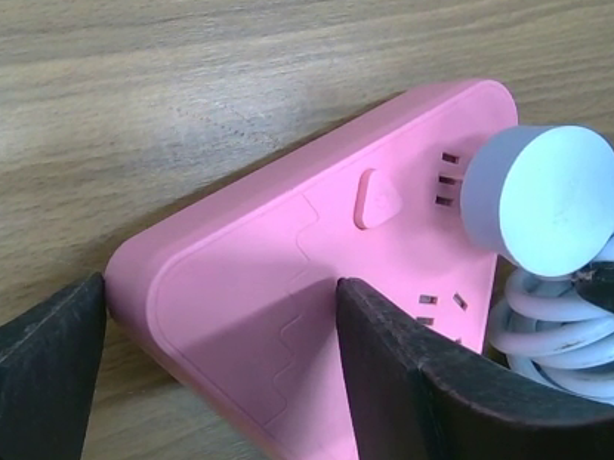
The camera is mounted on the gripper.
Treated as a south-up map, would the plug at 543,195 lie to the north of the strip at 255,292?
no
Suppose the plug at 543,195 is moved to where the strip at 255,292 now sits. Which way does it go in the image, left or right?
left
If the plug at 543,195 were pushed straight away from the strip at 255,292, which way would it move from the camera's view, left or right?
right
